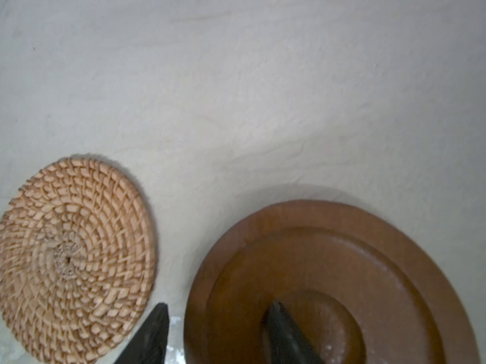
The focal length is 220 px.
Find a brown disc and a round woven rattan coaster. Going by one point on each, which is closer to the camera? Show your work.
Brown disc: pixel (371, 301), depth ≈ 8.6 cm
Round woven rattan coaster: pixel (75, 261), depth ≈ 12.3 cm
Compare the depths: 8.6 < 12.3
Answer: brown disc
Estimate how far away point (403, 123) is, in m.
0.099
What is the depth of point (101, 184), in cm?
12.4
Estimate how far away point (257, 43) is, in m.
0.119
